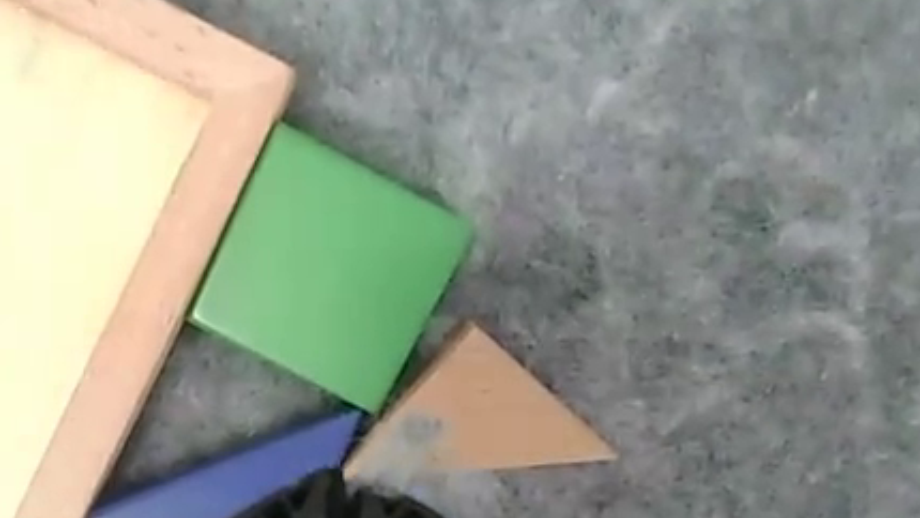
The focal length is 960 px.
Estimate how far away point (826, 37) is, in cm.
16.7
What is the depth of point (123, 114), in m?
0.163
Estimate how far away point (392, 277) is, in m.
0.163
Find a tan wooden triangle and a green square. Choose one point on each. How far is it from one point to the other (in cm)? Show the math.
Tan wooden triangle: pixel (473, 414), depth ≈ 16.5 cm
Green square: pixel (332, 268), depth ≈ 16.3 cm
Gap in the image plane ≈ 3.5 cm
Depth gap = 16.5 - 16.3 = 0.2 cm
Total distance = √(gap in the image plane² + depth gap²) = √(3.5² + 0.2²) = 3.5 cm
